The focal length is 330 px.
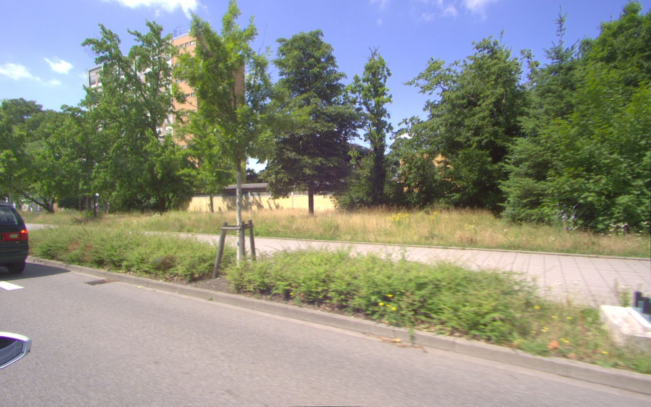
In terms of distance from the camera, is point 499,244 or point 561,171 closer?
point 499,244

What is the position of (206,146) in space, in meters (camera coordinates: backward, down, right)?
(-23.10, -4.21, -8.29)

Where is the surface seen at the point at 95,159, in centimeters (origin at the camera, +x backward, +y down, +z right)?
(-2851, -416, -1970)

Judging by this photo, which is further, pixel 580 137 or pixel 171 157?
pixel 171 157

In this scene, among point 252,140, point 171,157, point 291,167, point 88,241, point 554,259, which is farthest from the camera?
point 171,157

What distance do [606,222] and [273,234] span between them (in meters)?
11.3

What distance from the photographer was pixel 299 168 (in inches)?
727

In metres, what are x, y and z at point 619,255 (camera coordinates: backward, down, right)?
(-7.95, 1.04, 7.00)

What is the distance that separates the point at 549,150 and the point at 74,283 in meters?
15.3

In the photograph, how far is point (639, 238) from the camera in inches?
346

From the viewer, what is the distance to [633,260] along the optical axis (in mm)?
7583

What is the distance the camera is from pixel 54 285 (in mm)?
6932

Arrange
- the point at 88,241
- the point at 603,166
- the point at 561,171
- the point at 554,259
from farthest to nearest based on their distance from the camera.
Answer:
the point at 561,171 → the point at 603,166 → the point at 88,241 → the point at 554,259

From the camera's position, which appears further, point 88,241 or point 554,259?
point 88,241

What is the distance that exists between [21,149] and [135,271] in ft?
37.7

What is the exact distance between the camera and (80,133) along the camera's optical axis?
79.9 feet

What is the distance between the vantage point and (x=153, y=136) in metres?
24.2

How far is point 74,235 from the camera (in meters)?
9.86

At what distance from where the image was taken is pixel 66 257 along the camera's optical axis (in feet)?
29.5

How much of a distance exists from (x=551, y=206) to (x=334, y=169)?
10350 mm

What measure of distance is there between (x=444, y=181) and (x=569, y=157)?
1171 centimetres

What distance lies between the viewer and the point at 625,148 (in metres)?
10.7

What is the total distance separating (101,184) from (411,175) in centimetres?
2329
